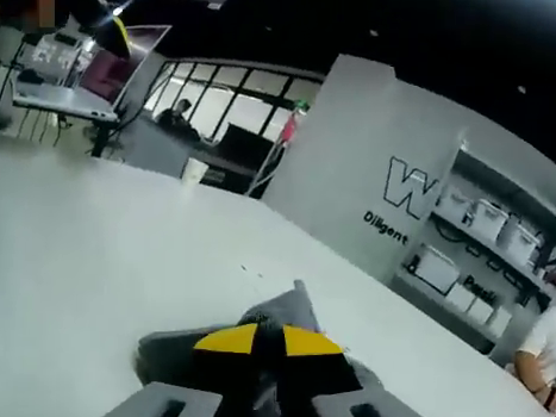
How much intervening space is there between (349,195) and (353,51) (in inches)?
71.07

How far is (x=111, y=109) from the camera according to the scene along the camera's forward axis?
17.23 inches

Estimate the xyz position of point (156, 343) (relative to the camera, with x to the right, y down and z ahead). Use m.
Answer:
(-0.099, 0.113, 0.170)

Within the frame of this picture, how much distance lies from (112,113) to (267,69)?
417.8cm

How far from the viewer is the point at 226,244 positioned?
1.656 feet

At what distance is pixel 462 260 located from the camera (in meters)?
1.960

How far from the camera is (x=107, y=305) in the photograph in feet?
0.632

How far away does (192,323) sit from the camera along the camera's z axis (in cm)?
24.4

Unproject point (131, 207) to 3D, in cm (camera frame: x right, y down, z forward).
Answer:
(-27.3, -0.2, 41.5)

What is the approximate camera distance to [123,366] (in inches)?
5.70

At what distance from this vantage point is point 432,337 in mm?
557

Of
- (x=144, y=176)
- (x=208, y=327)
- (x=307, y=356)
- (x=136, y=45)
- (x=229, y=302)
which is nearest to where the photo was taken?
(x=307, y=356)

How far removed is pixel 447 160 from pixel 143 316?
279.8 cm

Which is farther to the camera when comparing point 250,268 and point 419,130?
point 419,130

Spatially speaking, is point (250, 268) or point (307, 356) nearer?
point (307, 356)

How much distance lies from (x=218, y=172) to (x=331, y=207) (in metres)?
1.285

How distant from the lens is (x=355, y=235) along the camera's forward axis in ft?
8.459
